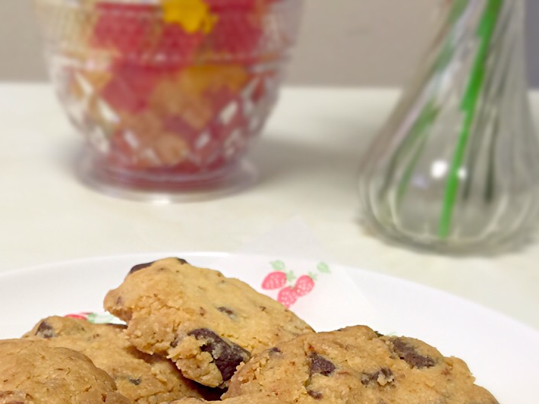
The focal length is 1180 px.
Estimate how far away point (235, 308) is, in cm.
28.9
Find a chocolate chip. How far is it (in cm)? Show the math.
Position in the image: (221, 351)
Edges: (193, 329), (237, 366)
Size in the image = √((237 - 193)² + (366 - 329)²) = 57 px
True size ≈ 1.3 cm
Depth = focal length × true size / size in the image = 1180 × 1.3 / 57 = 26.9 cm
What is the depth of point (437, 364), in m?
0.28
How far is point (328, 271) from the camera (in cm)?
33.1
